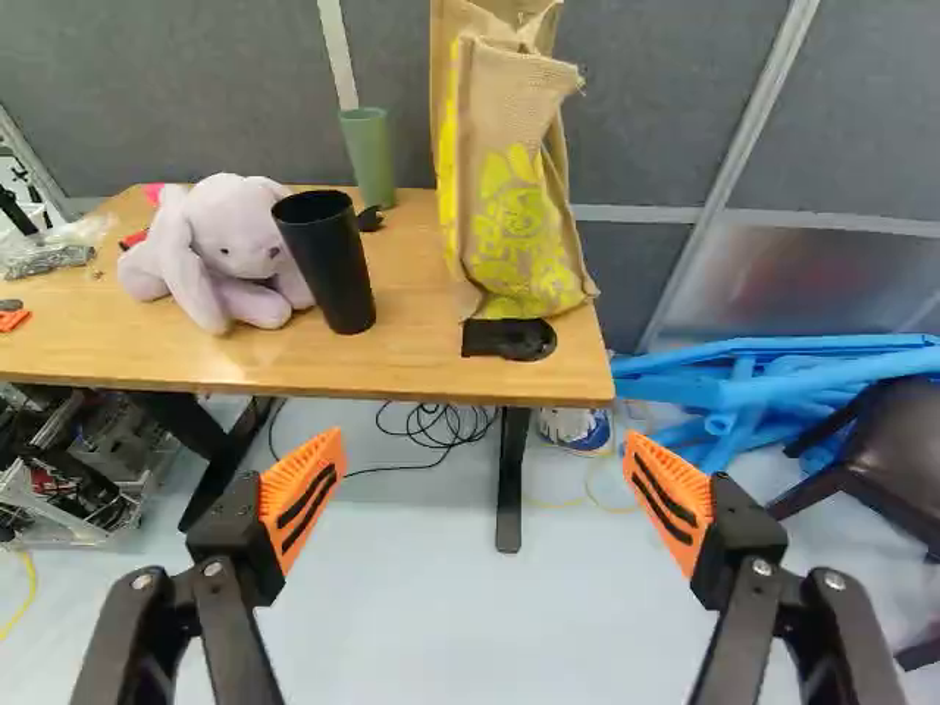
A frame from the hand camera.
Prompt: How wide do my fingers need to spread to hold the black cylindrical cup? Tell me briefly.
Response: 7.5 centimetres wide.

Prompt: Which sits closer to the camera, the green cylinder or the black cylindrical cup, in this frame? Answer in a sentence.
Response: The black cylindrical cup is closer to the camera.

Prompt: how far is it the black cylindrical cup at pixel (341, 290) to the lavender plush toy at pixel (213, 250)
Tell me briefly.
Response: 15.6 centimetres

